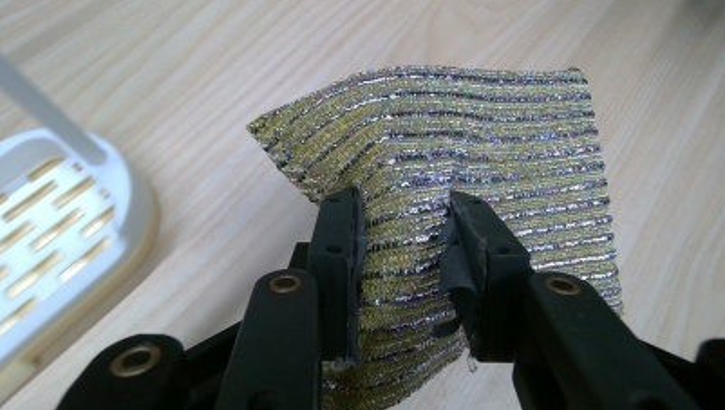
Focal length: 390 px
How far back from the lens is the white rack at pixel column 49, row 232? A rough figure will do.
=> The z-distance from the camera to the white rack at pixel column 49, row 232 is 16 centimetres.
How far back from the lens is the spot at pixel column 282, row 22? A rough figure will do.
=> The z-distance from the camera to the spot at pixel column 282, row 22 is 22 centimetres.
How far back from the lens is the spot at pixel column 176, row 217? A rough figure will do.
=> The z-distance from the camera to the spot at pixel column 176, row 217 is 17 centimetres.
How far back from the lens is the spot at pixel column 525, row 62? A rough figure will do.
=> The z-distance from the camera to the spot at pixel column 525, row 62 is 23 centimetres.
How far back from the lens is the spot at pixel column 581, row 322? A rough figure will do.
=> The z-distance from the camera to the spot at pixel column 581, row 322 is 6 centimetres.
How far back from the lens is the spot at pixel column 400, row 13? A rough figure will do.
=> The z-distance from the camera to the spot at pixel column 400, row 13 is 23 centimetres.
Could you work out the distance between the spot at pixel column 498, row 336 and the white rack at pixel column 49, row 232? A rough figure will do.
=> A string stretched from the spot at pixel column 498, row 336 to the white rack at pixel column 49, row 232 would measure 17 centimetres.
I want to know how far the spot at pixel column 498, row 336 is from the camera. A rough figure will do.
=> From the viewpoint of this photo, the spot at pixel column 498, row 336 is 8 centimetres away.
